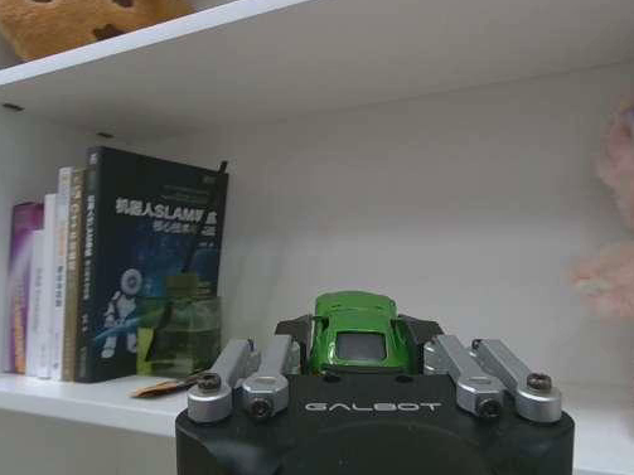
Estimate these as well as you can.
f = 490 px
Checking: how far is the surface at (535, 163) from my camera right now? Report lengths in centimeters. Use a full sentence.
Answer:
The surface at (535, 163) is at a depth of 51.4 centimeters.
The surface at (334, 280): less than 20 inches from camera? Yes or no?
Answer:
no
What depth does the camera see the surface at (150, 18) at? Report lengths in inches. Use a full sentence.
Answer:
The surface at (150, 18) lies at roughly 24.7 inches from the camera.
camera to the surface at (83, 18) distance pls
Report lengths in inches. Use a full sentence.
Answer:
The camera sees the surface at (83, 18) at a depth of 22.3 inches.
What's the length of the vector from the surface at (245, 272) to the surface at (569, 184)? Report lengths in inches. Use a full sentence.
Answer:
The surface at (569, 184) lies at a distance from the surface at (245, 272) of about 16.2 inches.
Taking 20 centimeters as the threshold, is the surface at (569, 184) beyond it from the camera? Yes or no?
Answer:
yes
